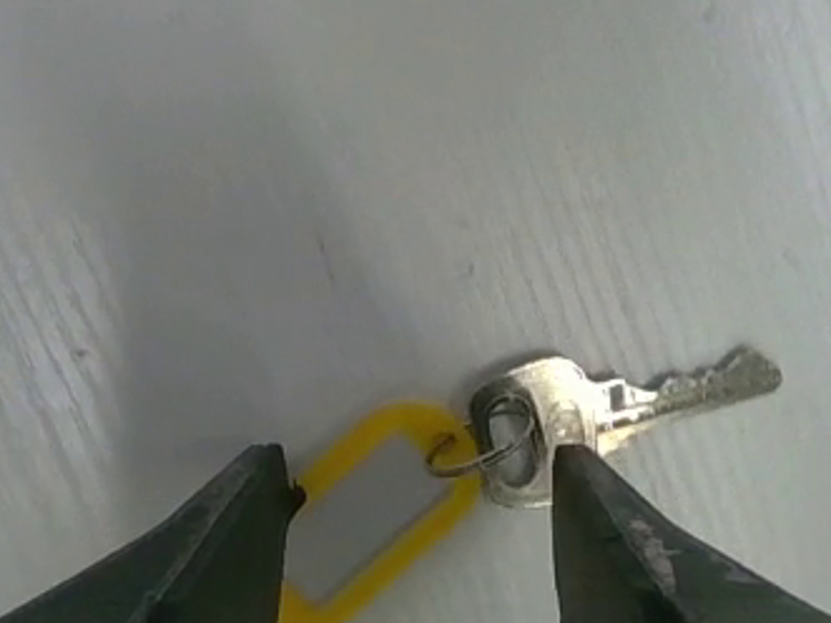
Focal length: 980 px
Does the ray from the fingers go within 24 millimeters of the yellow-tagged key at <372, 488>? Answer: Yes.
